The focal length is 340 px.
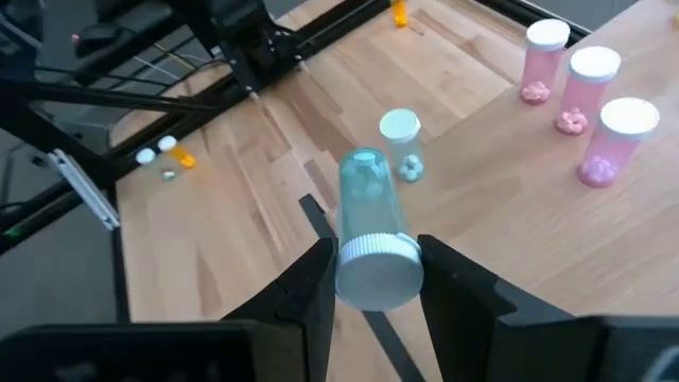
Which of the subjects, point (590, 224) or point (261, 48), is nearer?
point (590, 224)

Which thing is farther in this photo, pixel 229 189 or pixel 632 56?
pixel 229 189

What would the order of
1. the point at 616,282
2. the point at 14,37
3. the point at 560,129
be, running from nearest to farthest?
the point at 616,282 → the point at 560,129 → the point at 14,37

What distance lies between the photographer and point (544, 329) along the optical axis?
0.047 meters

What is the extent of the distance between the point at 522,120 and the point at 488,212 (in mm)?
88

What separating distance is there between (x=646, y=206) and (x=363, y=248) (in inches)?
8.90

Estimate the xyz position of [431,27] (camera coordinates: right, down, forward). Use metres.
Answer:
(0.147, -0.283, 0.592)

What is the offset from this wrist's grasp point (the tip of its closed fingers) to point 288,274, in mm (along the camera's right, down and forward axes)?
(-23, 0, -33)

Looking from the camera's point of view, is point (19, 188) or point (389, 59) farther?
point (19, 188)

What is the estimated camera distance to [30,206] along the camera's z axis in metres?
0.647

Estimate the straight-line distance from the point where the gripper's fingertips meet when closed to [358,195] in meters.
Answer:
0.020

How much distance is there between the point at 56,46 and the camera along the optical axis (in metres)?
0.876

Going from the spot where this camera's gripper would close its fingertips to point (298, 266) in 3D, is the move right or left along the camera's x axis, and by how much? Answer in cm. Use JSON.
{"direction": "left", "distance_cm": 2.2}

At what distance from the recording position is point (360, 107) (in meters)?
0.545

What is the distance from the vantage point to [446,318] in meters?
0.079

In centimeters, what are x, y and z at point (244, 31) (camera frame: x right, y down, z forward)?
(-16.9, -26.4, 56.6)

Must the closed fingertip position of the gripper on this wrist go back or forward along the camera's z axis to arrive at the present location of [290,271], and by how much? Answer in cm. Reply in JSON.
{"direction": "back", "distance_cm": 3.1}

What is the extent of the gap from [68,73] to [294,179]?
2.222 ft

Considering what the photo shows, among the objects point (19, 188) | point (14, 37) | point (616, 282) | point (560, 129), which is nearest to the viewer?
point (616, 282)

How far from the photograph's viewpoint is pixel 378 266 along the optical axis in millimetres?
94

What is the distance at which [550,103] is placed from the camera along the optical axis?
0.277 meters

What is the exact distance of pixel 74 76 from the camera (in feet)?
2.579

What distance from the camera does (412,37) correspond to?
59.3 centimetres

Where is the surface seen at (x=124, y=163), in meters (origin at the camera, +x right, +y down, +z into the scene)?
(-0.411, -0.050, 0.633)

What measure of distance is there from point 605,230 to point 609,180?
0.034 m

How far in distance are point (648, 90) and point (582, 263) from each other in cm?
15.2

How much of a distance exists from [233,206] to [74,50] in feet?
2.216
